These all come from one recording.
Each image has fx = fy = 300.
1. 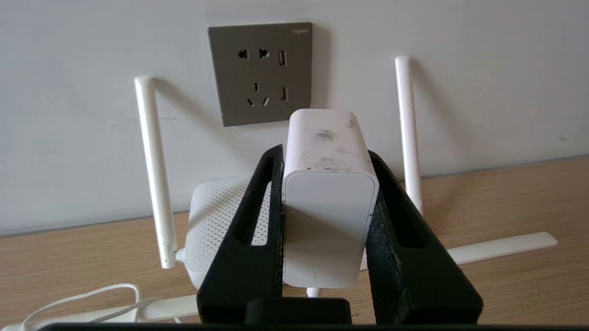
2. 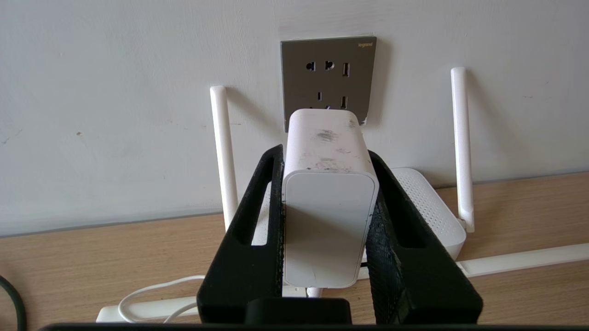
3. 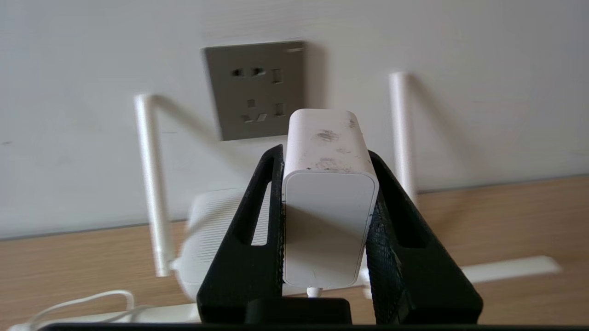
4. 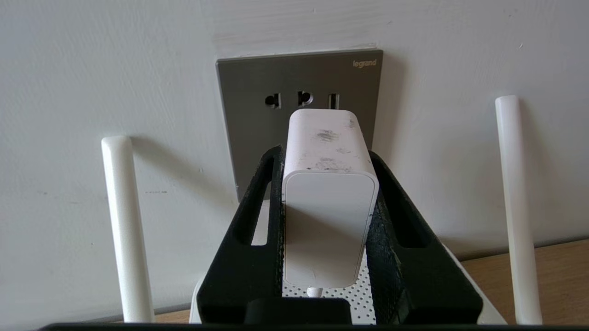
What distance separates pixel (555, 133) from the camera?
22.7 cm.
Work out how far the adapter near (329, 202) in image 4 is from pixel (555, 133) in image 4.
23.4 cm.
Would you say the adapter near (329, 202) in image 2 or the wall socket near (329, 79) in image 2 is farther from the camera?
The wall socket.
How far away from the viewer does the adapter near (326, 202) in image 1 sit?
9.5 cm.
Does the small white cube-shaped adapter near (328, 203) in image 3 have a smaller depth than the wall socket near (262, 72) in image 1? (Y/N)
Y.
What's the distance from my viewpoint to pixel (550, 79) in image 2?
34.2 cm.
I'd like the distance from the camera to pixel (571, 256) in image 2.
29.6 cm.
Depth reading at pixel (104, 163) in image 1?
29.4 cm.
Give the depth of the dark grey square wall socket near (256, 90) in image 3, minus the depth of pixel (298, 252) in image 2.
16.8 cm.
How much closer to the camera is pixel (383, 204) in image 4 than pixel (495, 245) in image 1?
20.1 cm.
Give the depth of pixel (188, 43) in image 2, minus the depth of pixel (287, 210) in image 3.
16.2 cm.
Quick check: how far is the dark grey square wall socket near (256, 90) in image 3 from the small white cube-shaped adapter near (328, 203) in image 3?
20.5 cm.
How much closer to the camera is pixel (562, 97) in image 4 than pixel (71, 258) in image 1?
8.4 cm.
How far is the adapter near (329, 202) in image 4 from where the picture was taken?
9.6 cm.
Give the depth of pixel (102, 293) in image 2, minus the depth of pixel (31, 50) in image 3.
5.0 cm.
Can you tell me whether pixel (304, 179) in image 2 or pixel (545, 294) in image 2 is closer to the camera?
Pixel (304, 179) in image 2.
